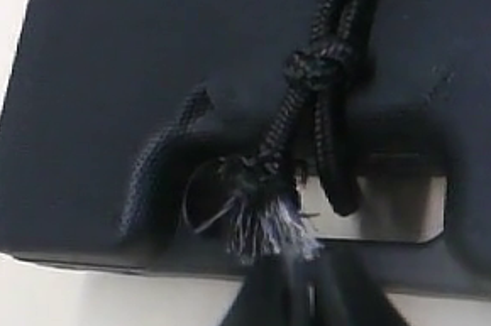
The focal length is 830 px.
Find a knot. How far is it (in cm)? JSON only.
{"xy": [324, 66], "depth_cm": 22.2}
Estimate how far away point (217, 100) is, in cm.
25.6
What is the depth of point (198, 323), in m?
0.317
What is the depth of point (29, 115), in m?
0.304
